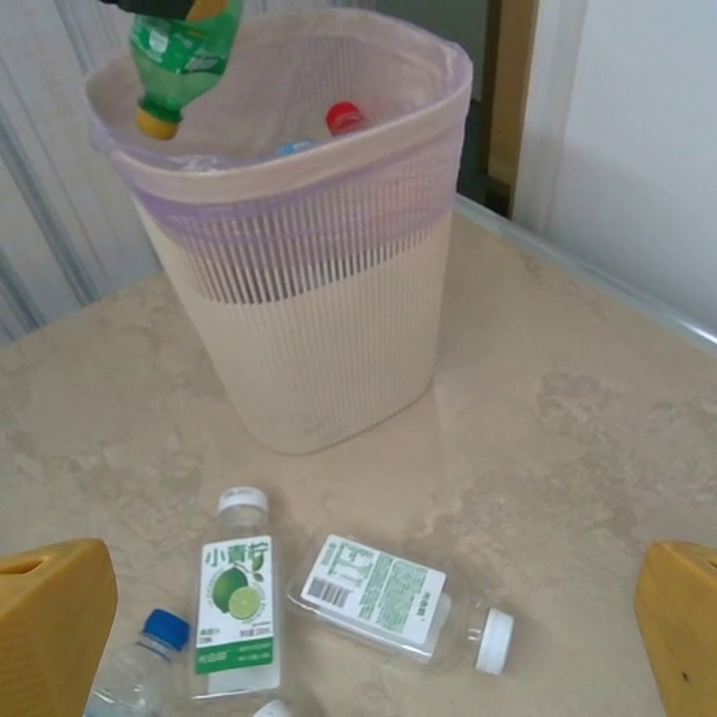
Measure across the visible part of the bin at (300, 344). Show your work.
Actual size: about 22.6 cm
Edges: (169, 278), (463, 122)
Apparent size = sqrt((463 - 169)^2 + (278 - 122)^2) = 333 px
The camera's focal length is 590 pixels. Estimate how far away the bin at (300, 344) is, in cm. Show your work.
Distance from the camera = focal length * actual size / apparent size = 590 * 22.6 / 333 = 40.0 cm
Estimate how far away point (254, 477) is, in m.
0.54
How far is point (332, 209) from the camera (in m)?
0.37
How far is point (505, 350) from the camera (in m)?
0.63
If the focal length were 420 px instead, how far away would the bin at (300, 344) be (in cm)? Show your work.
Distance from the camera = focal length * actual size / apparent size = 420 * 22.6 / 333 = 28.5 cm
